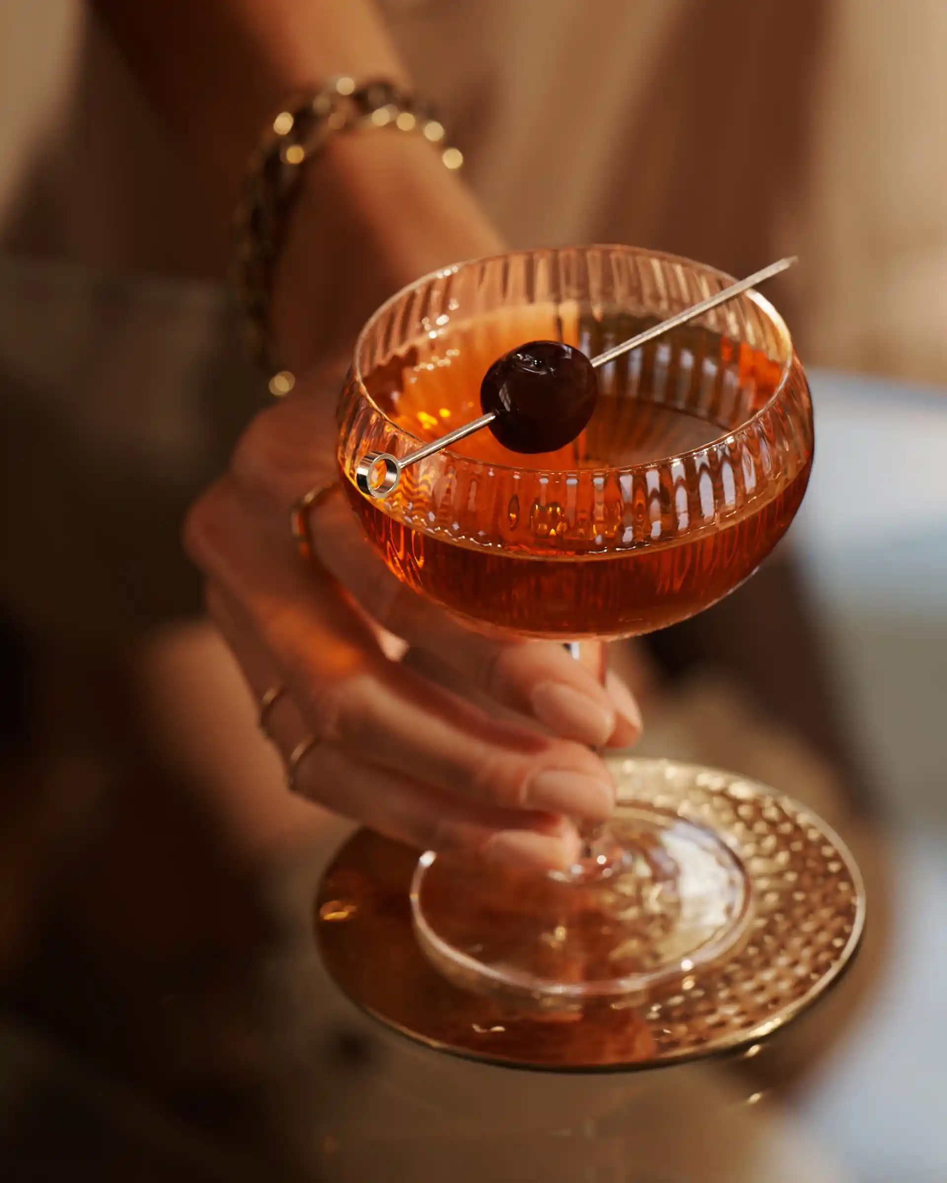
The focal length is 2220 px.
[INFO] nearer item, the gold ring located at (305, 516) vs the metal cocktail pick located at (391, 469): The metal cocktail pick.
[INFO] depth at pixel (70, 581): 571 mm.
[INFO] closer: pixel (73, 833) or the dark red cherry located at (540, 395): The dark red cherry located at (540, 395).
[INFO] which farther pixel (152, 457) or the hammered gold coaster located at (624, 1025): Pixel (152, 457).
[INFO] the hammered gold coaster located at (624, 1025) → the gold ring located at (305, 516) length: 129 mm.
